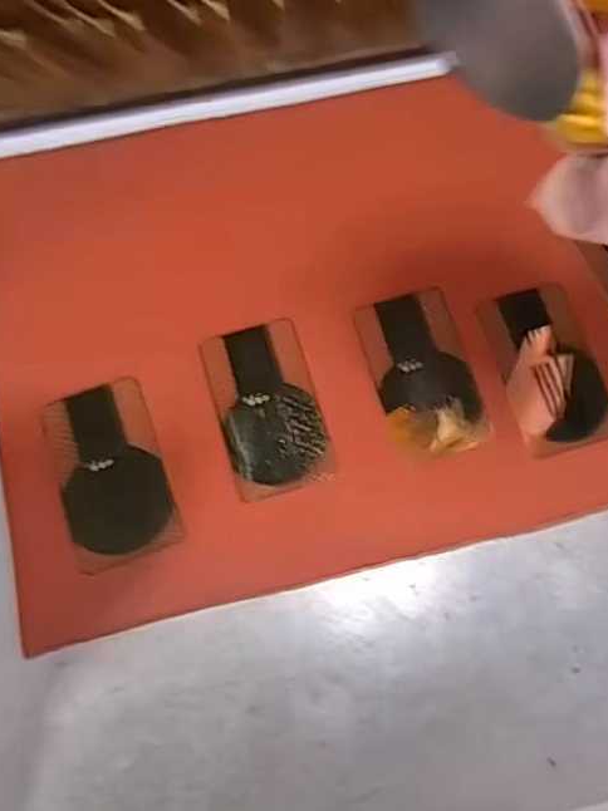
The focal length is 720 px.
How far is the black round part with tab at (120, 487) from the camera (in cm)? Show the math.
Endpoints: (81, 390), (133, 560)
Actual size ≈ 8.4 cm
Size in the image = √((133 - 81)² + (560 - 390)²) = 178 px
Distance from the camera = focal length · actual size / size in the image = 720 · 8.4 / 178 = 34.0 cm
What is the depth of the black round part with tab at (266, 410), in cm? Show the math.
Endpoints: (240, 328), (289, 490)
Actual size ≈ 8.3 cm
Size in the image = √((289 - 240)² + (490 - 328)²) = 169 px
Distance from the camera = focal length · actual size / size in the image = 720 · 8.3 / 169 = 35.4 cm
